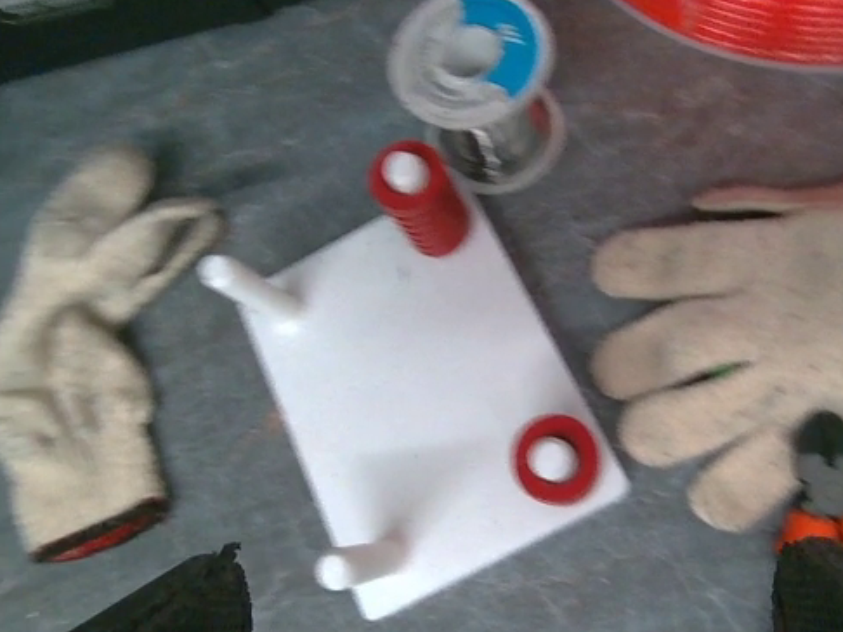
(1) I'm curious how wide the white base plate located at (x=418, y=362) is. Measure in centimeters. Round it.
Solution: 12 centimeters wide.
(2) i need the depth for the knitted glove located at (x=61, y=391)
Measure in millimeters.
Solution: It's roughly 308 millimeters from the lens.
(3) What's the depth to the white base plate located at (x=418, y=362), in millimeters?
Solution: Looks like 293 millimeters.
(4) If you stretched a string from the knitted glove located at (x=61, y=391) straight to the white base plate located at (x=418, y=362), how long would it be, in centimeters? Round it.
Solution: Roughly 17 centimeters in a straight line.
